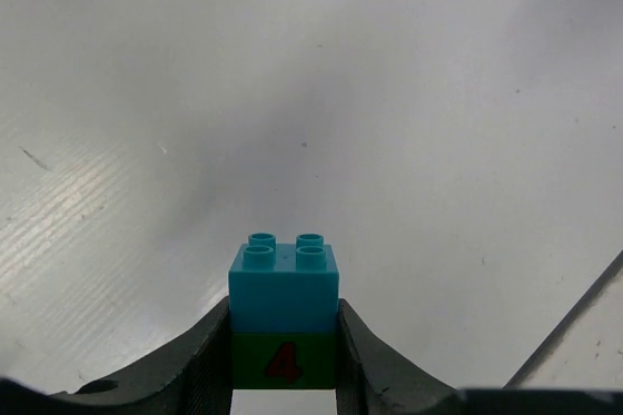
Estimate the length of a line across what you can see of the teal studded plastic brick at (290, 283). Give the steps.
Actual span ~ 3.1 cm
Opposite edges: (228, 283), (337, 283)
Apparent span = 337 - 228 = 109 px
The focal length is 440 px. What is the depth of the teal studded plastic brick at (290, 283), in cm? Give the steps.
Depth = focal length * actual span / apparent span = 440 * 3.1 / 109 = 12.5 cm
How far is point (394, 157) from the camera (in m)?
0.314
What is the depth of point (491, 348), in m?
0.375
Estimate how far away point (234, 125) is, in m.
0.275
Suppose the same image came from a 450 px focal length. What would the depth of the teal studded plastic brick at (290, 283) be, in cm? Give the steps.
Depth = focal length * actual span / apparent span = 450 * 3.1 / 109 = 12.8 cm
